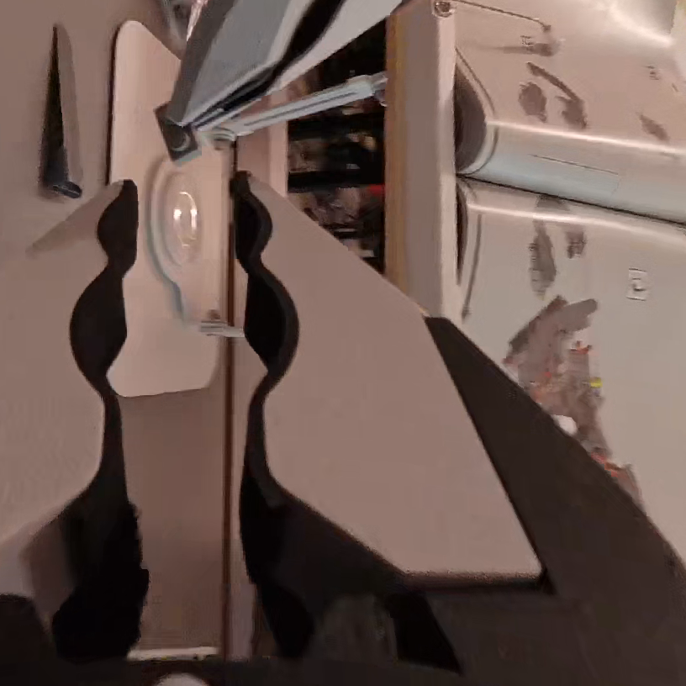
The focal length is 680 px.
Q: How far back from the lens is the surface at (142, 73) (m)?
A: About 0.383 m.
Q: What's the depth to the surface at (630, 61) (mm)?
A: Maybe 452 mm.
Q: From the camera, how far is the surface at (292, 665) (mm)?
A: The camera is 57 mm from the surface at (292, 665).
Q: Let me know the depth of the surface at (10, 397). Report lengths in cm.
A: It's 7.5 cm away.
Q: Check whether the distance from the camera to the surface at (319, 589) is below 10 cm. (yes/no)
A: yes
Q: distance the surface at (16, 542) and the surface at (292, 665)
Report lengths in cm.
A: Just about 2.8 cm.
